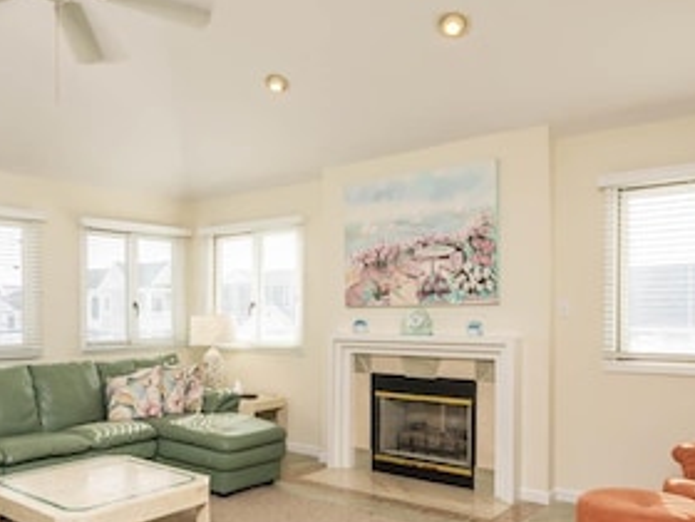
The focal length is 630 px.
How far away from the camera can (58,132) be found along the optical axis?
16.0 feet

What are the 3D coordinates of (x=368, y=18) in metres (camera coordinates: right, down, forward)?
(0.08, -1.43, 4.02)

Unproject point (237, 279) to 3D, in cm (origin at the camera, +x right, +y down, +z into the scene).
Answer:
(-119, 21, 643)

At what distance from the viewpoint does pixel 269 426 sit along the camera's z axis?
4.65 m

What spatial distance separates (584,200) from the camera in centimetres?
472

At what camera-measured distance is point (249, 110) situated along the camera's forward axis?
198 inches

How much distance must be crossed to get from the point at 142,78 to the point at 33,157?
1239 mm

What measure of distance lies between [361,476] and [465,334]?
1406mm

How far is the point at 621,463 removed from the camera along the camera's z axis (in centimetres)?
447

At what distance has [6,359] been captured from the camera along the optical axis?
4986 millimetres

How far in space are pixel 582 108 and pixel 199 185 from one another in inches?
139

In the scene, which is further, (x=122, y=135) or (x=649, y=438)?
(x=122, y=135)

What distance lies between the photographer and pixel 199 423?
4.61 meters

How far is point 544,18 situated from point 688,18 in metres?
0.68

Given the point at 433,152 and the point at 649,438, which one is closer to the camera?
the point at 649,438

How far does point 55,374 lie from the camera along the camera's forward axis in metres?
4.67

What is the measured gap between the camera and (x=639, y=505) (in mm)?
3075

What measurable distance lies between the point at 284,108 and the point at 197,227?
226 centimetres

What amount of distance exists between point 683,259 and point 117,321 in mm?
4674

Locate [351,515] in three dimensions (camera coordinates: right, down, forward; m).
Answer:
(0.00, 1.67, 4.04)
